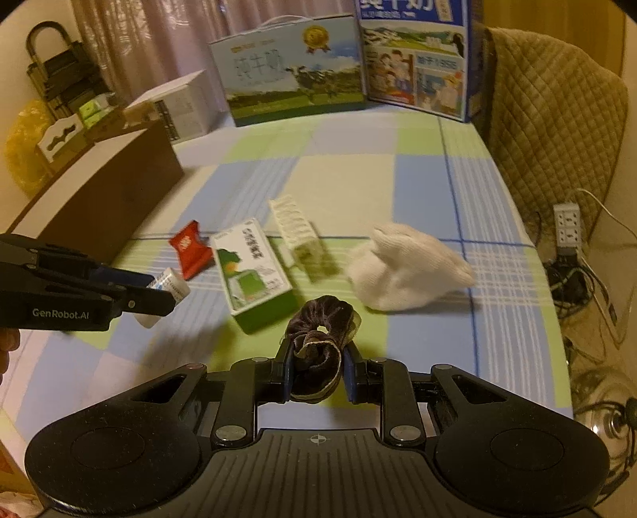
The depth at the spot at (x=409, y=363) is 21.3 cm.
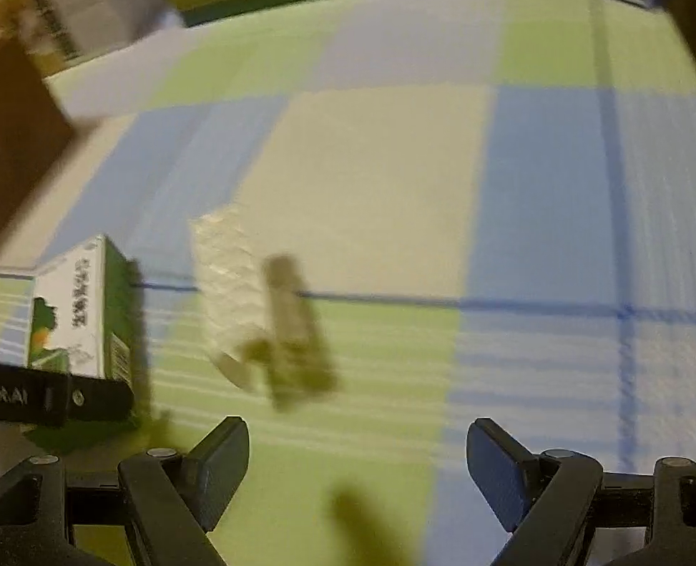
The depth at the spot at (x=362, y=24) is 41.2 cm.
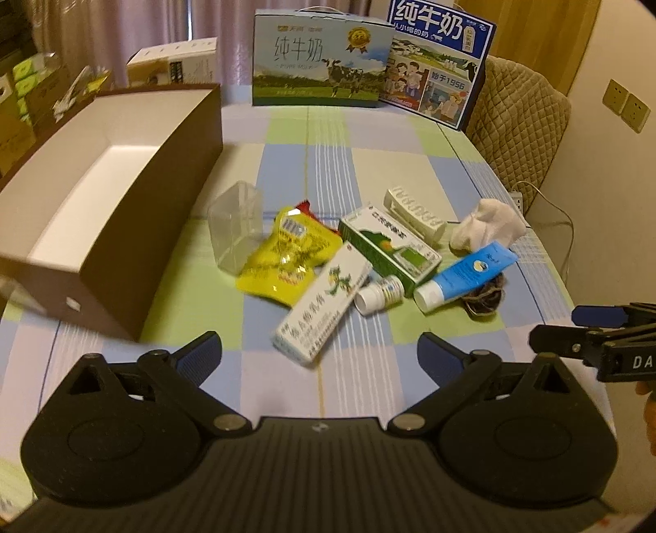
The depth at the spot at (x=447, y=318) is 30.3 cm.
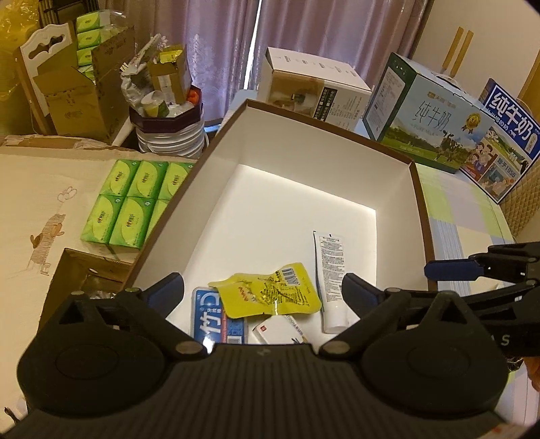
The depth at the spot at (x=358, y=332) is 6.5 cm.
